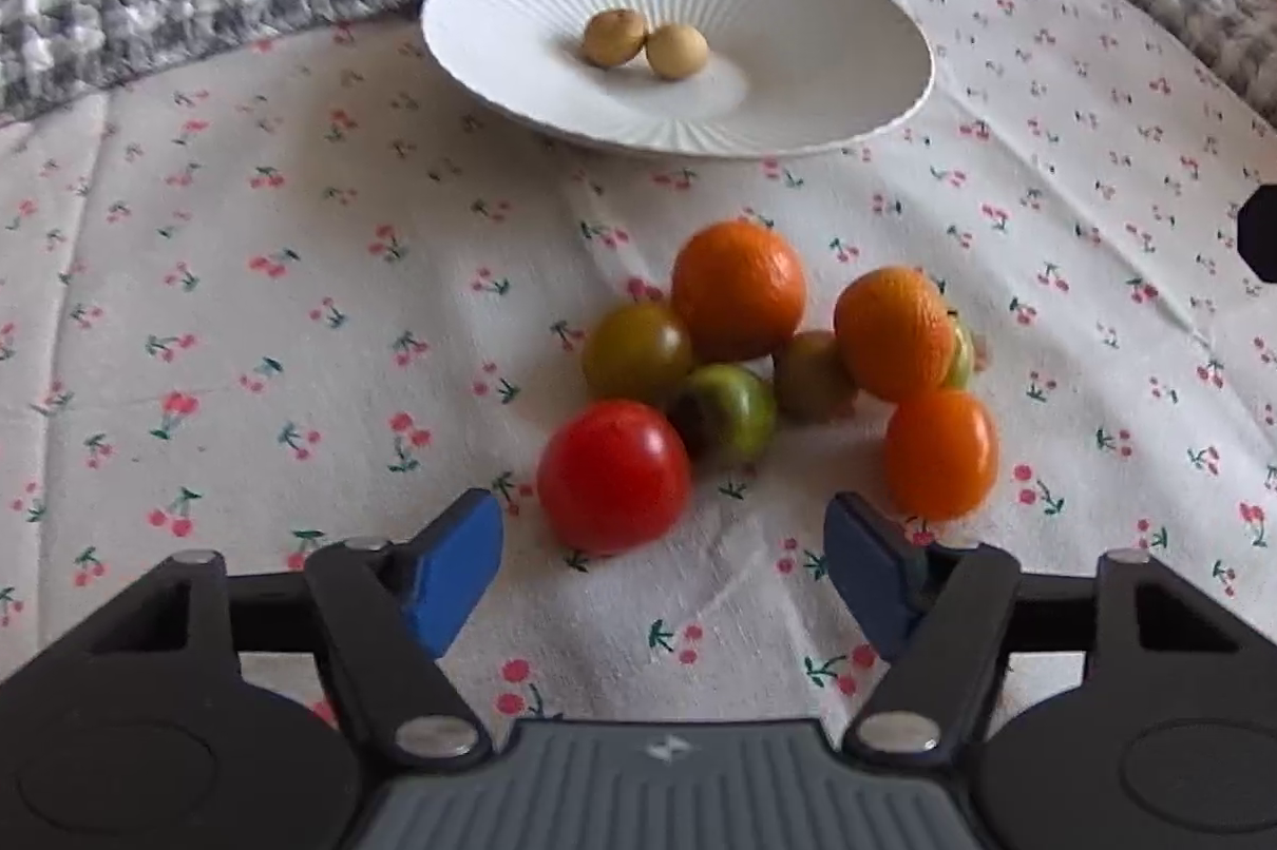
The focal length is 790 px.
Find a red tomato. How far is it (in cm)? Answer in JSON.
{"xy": [614, 470], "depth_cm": 17.6}
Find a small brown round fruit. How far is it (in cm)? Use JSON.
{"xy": [614, 37], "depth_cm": 33.0}
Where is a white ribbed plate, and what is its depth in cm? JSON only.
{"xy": [820, 61], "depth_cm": 34.0}
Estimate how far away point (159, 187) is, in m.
0.272
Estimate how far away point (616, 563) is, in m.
0.189
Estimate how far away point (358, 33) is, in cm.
35.2
